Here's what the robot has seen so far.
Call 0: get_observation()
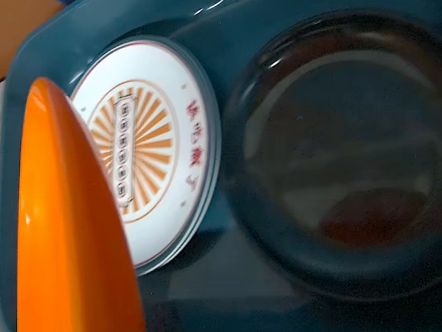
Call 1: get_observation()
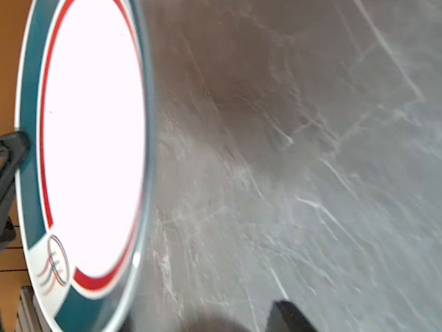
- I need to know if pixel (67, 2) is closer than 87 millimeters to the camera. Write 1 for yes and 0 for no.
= 0
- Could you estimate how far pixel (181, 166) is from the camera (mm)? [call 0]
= 312
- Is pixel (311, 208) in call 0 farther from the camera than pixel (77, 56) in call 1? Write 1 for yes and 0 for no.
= 1
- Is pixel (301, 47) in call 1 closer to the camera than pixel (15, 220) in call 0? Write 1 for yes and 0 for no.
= 1
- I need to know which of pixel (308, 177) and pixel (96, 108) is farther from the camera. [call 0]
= pixel (96, 108)
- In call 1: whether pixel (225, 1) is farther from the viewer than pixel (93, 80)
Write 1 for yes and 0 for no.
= 1
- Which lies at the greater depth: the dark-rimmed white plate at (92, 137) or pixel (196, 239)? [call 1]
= pixel (196, 239)
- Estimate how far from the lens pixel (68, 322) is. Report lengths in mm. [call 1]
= 196
